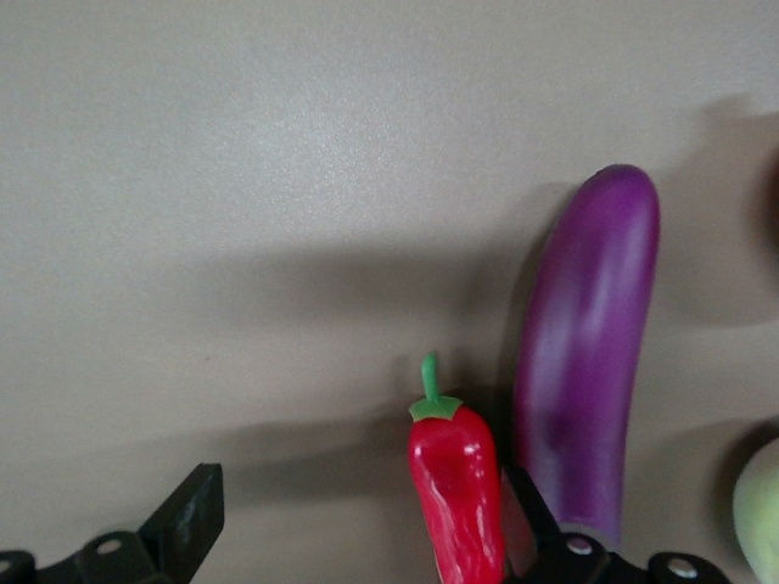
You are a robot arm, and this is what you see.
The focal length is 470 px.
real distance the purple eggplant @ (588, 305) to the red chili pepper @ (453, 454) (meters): 0.068
